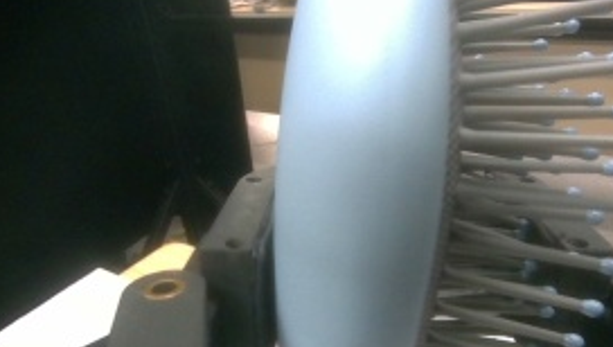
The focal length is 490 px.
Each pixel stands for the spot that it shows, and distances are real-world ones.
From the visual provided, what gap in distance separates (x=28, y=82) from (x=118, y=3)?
1.005ft

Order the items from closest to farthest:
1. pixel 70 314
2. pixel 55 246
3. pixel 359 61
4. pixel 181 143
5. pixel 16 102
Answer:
pixel 359 61, pixel 70 314, pixel 16 102, pixel 55 246, pixel 181 143

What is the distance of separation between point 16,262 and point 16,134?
0.32 m

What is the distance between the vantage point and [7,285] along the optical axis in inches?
49.80

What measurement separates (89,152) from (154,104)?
0.22 m

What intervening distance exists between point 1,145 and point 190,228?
23.57 inches

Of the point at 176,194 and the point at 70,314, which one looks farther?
the point at 176,194

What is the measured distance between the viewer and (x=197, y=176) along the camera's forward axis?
60.63 inches

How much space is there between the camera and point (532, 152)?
0.07m

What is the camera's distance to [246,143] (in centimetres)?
145.6

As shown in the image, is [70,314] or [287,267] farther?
[70,314]

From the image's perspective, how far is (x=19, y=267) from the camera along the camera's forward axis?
1.28 meters

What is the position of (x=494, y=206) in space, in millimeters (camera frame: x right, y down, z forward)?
(31, 5, 78)

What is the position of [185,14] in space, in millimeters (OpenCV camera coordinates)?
(-317, -423, 1323)

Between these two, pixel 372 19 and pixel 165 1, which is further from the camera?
pixel 165 1

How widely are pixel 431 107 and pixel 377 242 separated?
18mm

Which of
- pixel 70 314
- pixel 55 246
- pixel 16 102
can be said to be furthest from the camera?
pixel 55 246

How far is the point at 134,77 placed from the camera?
144.1 centimetres

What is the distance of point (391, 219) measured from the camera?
0.199 feet

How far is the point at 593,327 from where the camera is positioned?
0.246ft

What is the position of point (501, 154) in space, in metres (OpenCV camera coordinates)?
(0.032, -0.003, 0.078)

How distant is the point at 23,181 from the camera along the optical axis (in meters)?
1.26
